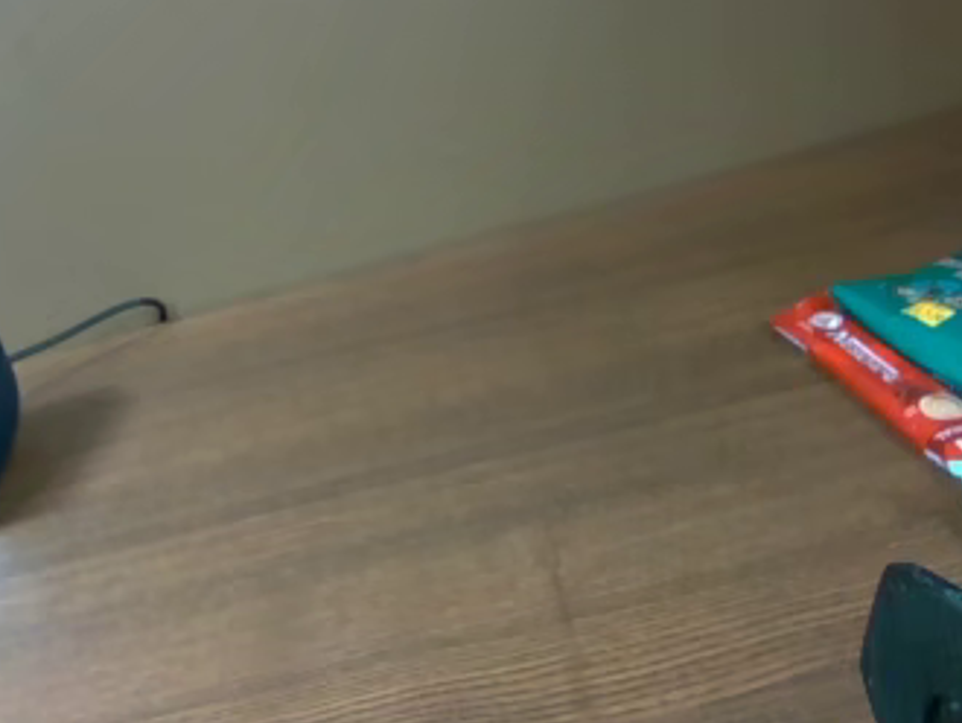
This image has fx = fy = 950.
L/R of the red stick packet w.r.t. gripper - right
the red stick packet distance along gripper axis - 25.6 centimeters
